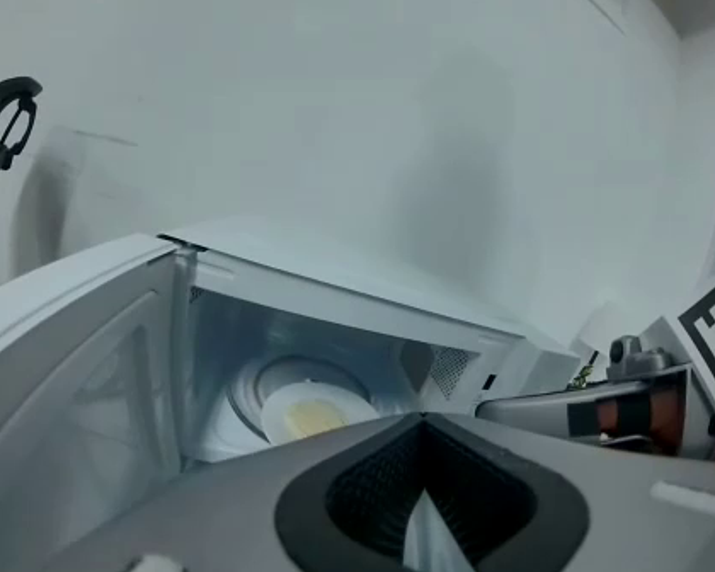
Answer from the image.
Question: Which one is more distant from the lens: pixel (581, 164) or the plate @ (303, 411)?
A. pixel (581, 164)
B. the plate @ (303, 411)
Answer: A.

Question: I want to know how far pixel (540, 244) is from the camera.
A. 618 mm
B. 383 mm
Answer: A.

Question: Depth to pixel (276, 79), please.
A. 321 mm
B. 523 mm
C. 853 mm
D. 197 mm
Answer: B.

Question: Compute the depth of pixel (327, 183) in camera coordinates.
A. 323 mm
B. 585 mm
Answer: B.

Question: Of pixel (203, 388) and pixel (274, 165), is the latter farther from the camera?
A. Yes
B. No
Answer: A.

